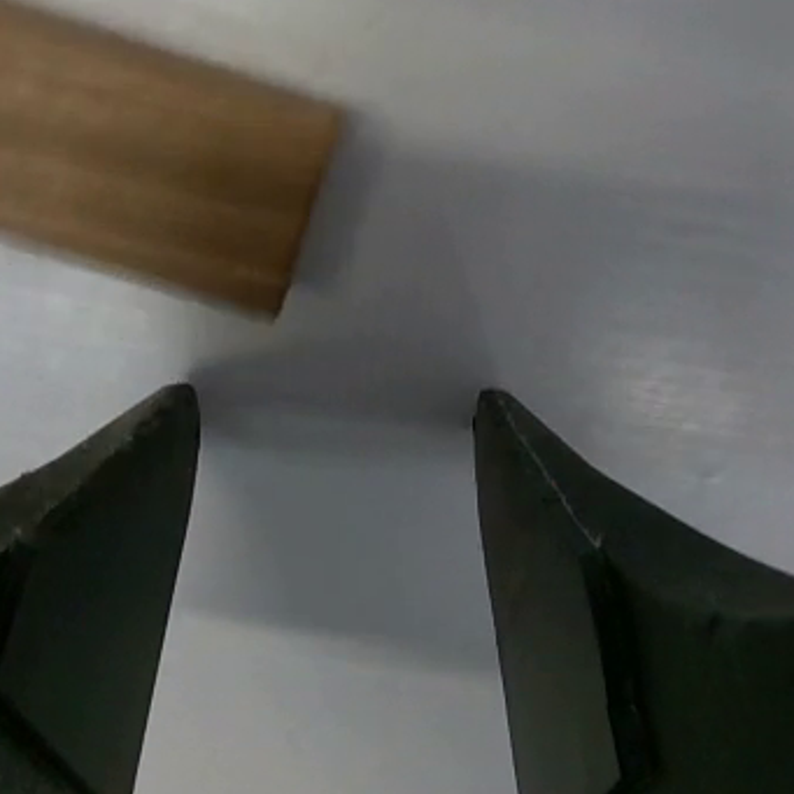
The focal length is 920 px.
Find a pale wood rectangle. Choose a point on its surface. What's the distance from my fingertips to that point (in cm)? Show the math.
Where the fingertips would meet: pixel (331, 411), depth ≈ 14.9 cm
Pale wood rectangle: pixel (64, 136), depth ≈ 13.0 cm
Ahead = object depth - fingertip depth = 13.0 - 14.9 = -1.9 cm
Right of the fingertips ≈ -3.7 cm
Down from the fingertips ≈ -4.2 cm
Distance = √(ahead² + right² + down²) = √((-1.9)² + (-3.7)² + (-4.2)²) = 5.9 cm
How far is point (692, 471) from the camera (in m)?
0.15
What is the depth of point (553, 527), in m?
0.09
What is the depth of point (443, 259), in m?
0.14
